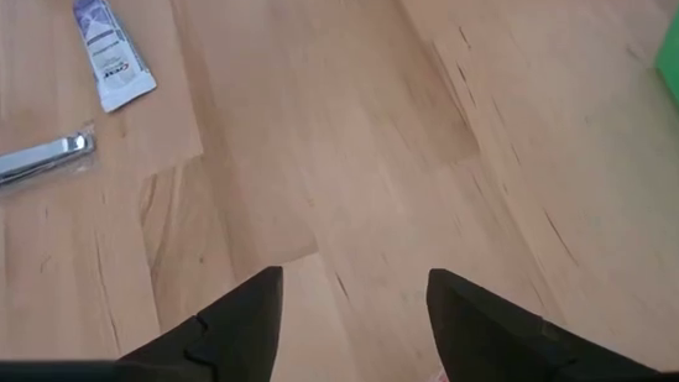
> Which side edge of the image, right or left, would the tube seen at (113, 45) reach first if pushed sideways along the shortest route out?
Left.
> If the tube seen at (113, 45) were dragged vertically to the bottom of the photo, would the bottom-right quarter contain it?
No.
